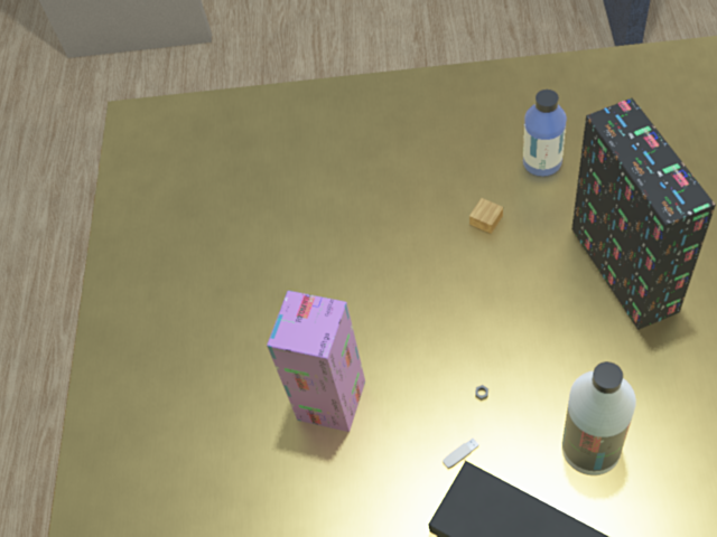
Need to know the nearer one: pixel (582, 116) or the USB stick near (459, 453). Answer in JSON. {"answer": "USB stick near (459, 453)"}
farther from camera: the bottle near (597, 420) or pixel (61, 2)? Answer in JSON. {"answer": "pixel (61, 2)"}
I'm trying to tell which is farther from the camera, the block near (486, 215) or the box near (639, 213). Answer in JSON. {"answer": "block"}
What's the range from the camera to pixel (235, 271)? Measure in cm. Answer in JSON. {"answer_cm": 131.2}
